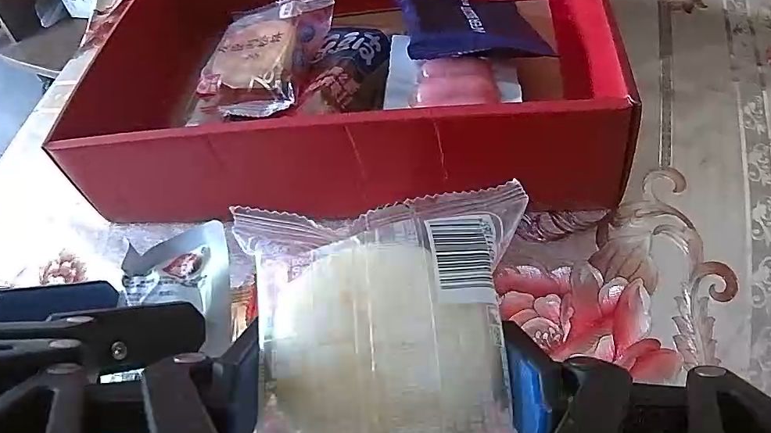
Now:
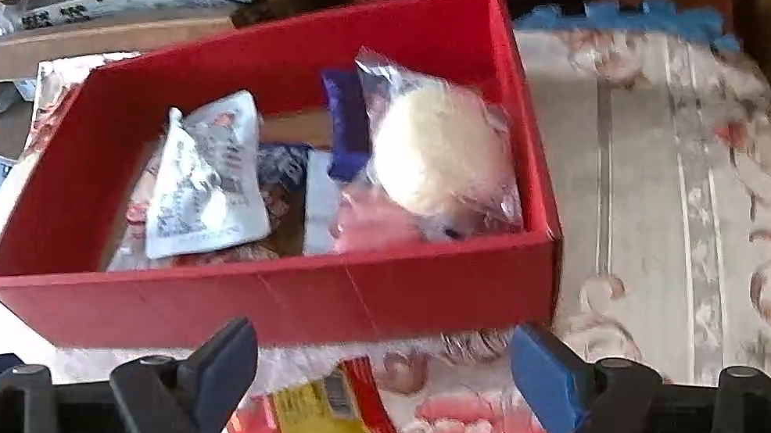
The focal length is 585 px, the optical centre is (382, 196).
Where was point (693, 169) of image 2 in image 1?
[748, 85]
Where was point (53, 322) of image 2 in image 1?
[112, 191]
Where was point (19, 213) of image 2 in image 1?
[82, 88]
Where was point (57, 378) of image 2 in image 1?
[107, 252]
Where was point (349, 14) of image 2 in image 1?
out of view
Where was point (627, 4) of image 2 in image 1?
out of view
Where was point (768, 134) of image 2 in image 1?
out of view
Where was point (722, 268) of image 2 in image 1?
out of view
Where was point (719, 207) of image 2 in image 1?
out of view
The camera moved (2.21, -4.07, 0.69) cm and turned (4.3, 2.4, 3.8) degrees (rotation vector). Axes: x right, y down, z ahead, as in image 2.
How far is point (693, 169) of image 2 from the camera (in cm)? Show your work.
Same point in image 1: (748, 85)
Lens distortion: too large to triangulate
Depth by eye: about 28.8 cm
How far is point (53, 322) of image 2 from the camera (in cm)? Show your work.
Same point in image 1: (112, 191)
Lens distortion: too large to triangulate
Depth by eye: about 27.6 cm
